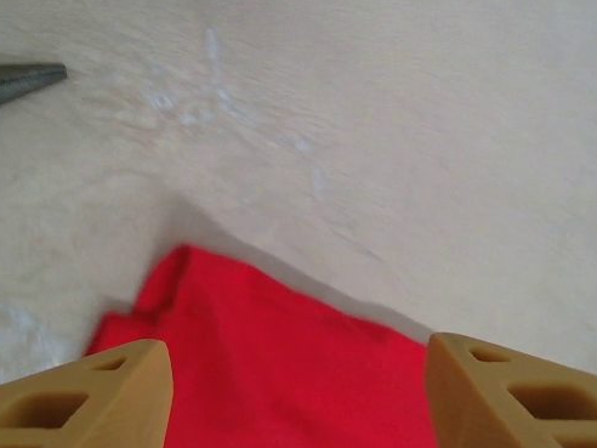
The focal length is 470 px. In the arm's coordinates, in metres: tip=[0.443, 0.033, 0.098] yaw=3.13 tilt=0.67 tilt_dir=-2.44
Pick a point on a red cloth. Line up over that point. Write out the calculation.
Red cloth: pixel (293, 387)
Where the gripper would land: (179, 279)
Offset right in the picture ≈ 0.044 m
Offset up in the picture ≈ -0.046 m
Picture right, in the arm's axes = (cos(yaw), sin(yaw)) = (cos(3.13), sin(3.13)) = (-1.000, 0.012)
Picture up, in the arm's axes = (-sin(yaw), cos(yaw)) = (-0.012, -1.000)
Move = offset right × picture right + offset up × picture up = 0.044 × (-1.000, 0.012) + (-0.046) × (-0.012, -1.000) = (-0.043, 0.047) m
New position = tip + move = (0.443, 0.033) + (-0.043, 0.047) = (0.400, 0.080) m
Length of the move = √((-0.043)² + 0.047²) = 0.064 m
Lined up to begin with (within 0.02 m)? 0.064 ≥ 0.02, so no
